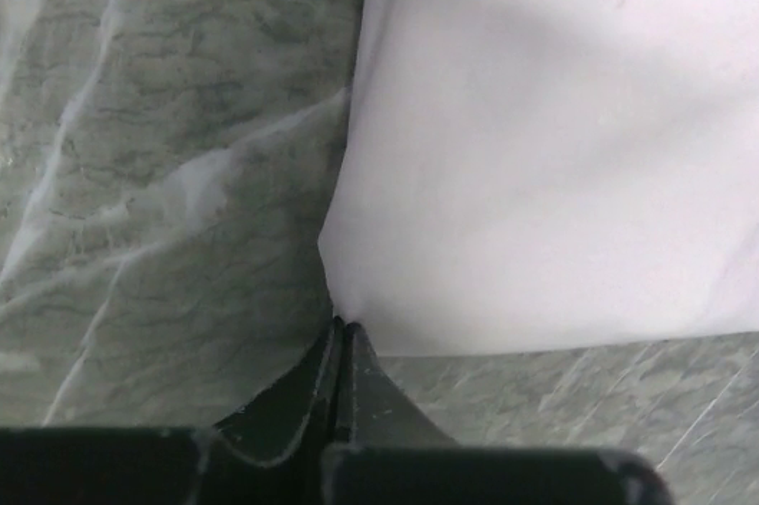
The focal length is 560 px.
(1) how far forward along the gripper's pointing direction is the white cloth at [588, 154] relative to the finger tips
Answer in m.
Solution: approx. 0.036 meters
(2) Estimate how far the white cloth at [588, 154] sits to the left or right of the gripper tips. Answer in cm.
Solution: right 6.3 centimeters
